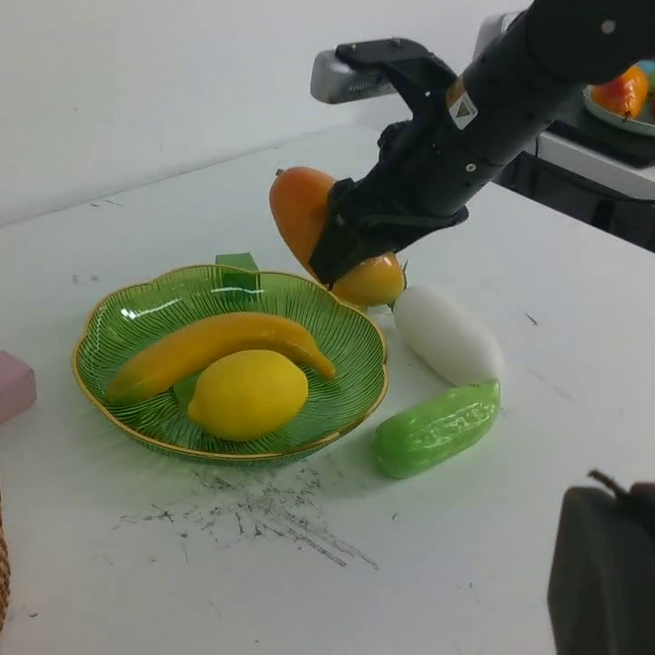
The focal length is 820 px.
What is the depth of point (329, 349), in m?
0.696
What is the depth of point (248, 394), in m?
0.599
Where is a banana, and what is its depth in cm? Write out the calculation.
Location: (223, 335)
Edge pixels: (122, 365), (314, 341)
Apparent size = √((314 − 122)² + (365 − 341)²) = 193 px
True size ≈ 15.7 cm
Depth = focal length × true size ÷ apparent size = 820 × 15.7 ÷ 193 = 66.7 cm
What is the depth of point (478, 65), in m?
0.461
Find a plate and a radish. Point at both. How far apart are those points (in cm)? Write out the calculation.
Plate: pixel (146, 310), depth ≈ 71.7 cm
Radish: pixel (446, 335), depth ≈ 68.7 cm
Offset in the image plane ≈ 25.7 cm
Depth offset = 71.7 − 68.7 = 3.0 cm
Total distance = √(offset in the image plane² + depth offset²) = √(25.7² + 3.0²) = 25.9 cm
